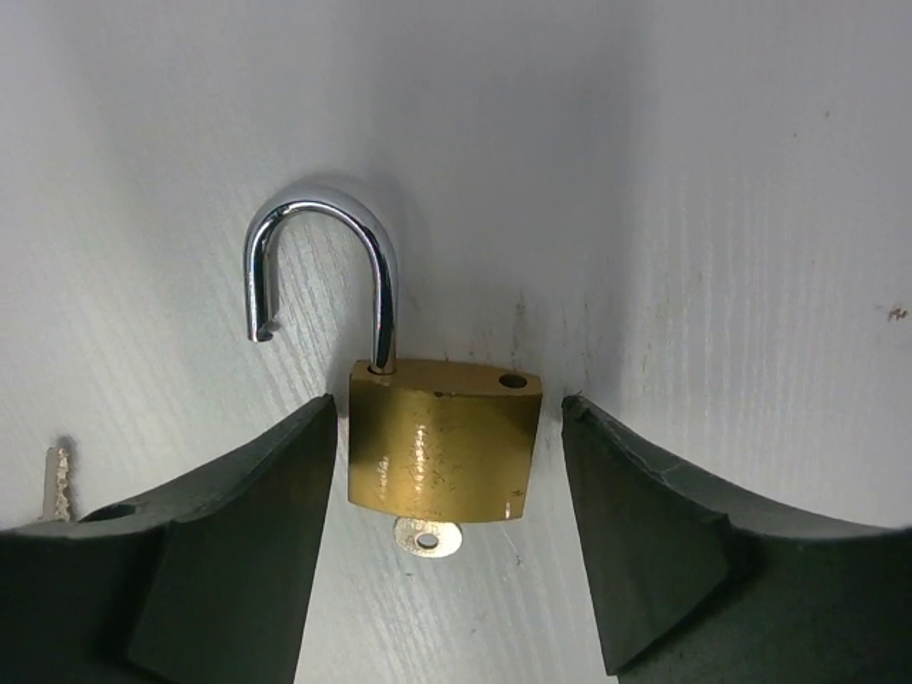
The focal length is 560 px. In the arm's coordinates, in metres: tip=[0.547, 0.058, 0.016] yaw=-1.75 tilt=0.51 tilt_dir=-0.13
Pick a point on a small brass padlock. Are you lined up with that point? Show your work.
Small brass padlock: pixel (442, 431)
Going straight down, the gripper lands at: (449, 406)
Offset right in the picture ≈ -0.001 m
Offset up in the picture ≈ 0.001 m
Picture right, in the arm's axes = (cos(yaw), sin(yaw)) = (cos(-1.75), sin(-1.75)) = (-0.178, -0.984)
Picture up, in the arm's axes = (-sin(yaw), cos(yaw)) = (0.984, -0.178)
Move = offset right × picture right + offset up × picture up = -0.001 × (-0.178, -0.984) + 0.001 × (0.984, -0.178) = (0.001, 0.001) m
Target = tip + move = (0.547, 0.058) + (0.001, 0.001) = (0.548, 0.059) m
Length of the move = √(0.001² + 0.001²) = 0.001 m
Lined up (within 0.02 m)? 0.001 < 0.02, so yes
